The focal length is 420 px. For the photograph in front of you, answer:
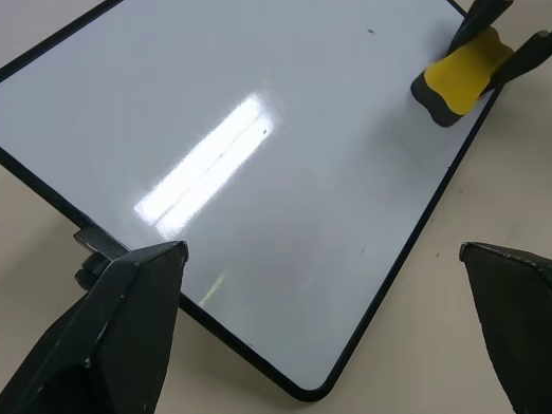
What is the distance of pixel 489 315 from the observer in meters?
0.089

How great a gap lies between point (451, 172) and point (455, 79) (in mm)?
55

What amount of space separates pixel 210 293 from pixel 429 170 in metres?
0.145

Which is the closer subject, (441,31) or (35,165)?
(35,165)

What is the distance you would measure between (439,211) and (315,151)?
3.21 inches

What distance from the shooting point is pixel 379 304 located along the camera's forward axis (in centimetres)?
20.5

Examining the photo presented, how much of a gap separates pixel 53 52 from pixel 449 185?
0.218 meters

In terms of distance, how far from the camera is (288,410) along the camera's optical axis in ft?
0.617

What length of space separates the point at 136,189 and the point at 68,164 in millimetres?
29

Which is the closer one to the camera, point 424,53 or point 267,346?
point 267,346

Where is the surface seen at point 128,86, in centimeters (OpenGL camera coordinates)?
(-6.7, 5.5, -19.4)

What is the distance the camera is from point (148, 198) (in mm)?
182

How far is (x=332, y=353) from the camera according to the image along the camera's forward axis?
190 mm

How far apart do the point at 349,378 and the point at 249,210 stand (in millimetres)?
92

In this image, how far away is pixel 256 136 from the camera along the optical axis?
0.209m

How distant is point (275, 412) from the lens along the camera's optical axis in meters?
0.189

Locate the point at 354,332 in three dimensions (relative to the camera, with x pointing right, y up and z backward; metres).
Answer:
(0.038, -0.060, -0.196)

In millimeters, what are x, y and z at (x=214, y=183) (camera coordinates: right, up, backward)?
(-28, 11, -195)

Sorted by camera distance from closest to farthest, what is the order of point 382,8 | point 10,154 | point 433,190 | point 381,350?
point 10,154 < point 381,350 < point 433,190 < point 382,8

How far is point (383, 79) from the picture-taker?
9.85 inches

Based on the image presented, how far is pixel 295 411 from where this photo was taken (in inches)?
7.38

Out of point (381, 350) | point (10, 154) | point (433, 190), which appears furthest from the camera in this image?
point (433, 190)
